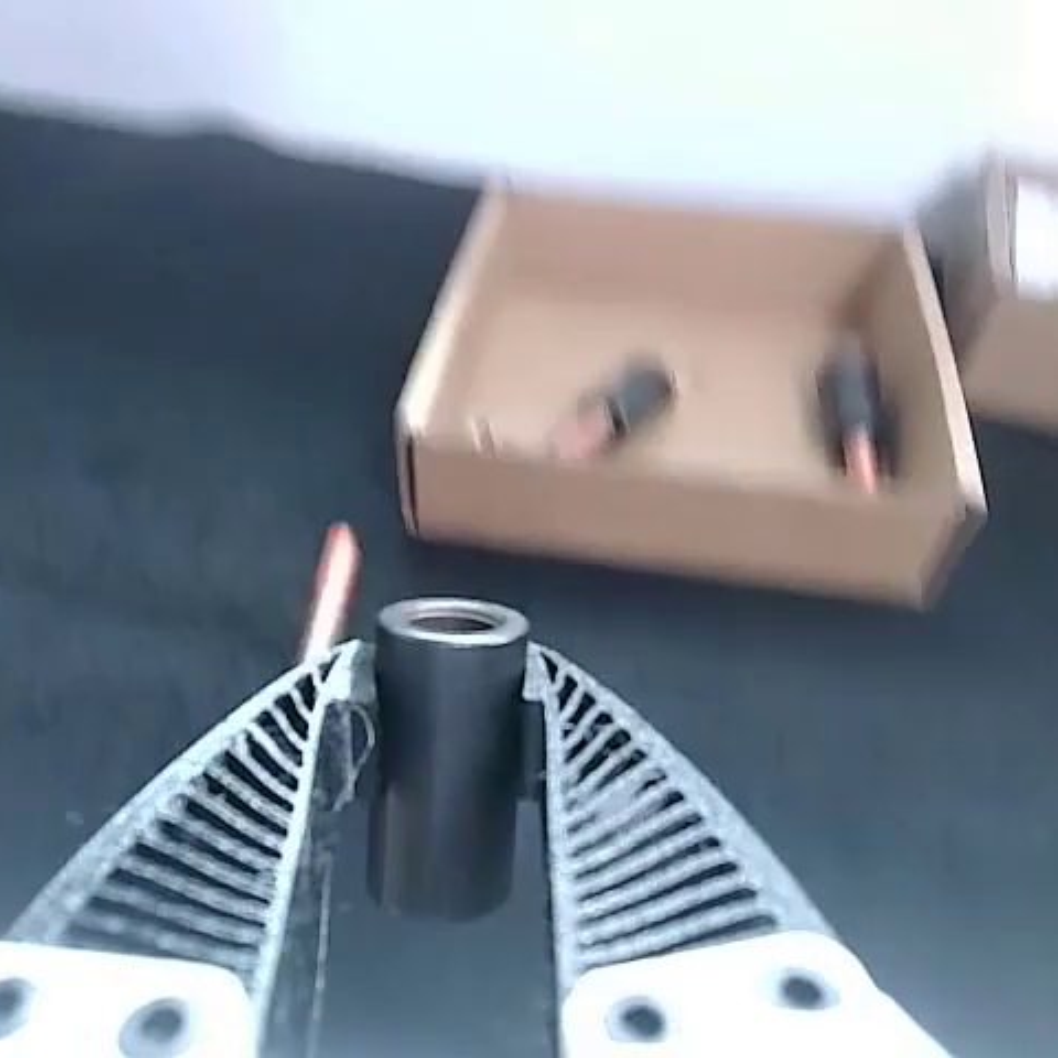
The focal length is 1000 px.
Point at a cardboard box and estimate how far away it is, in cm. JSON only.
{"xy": [728, 490], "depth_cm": 26.4}
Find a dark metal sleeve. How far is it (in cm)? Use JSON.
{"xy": [450, 655], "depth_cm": 12.1}
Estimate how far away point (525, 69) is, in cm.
43.5
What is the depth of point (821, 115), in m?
0.409
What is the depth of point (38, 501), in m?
0.320
